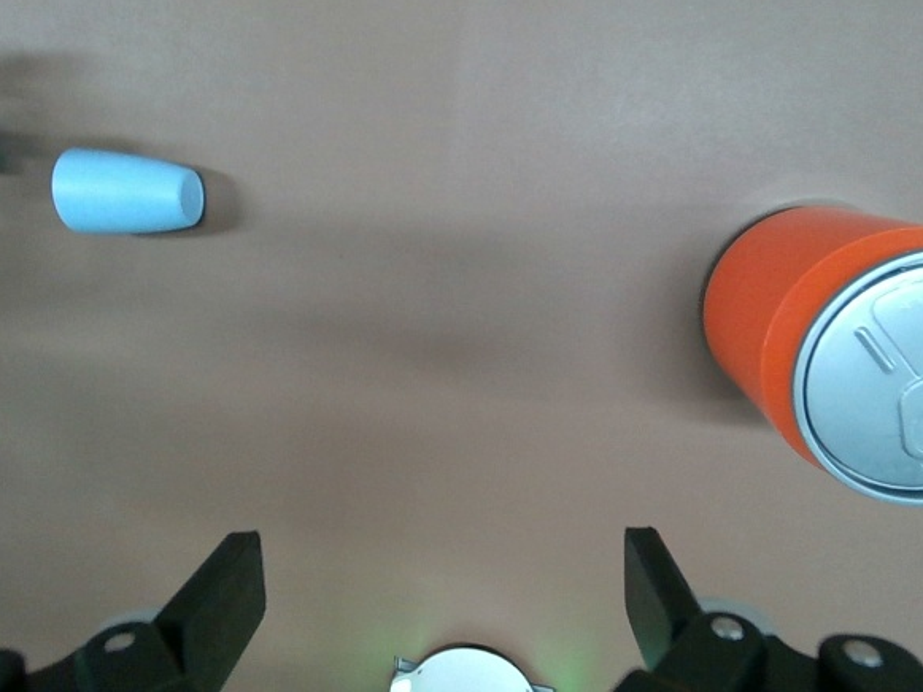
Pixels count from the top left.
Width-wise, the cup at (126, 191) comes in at 2.9 in.
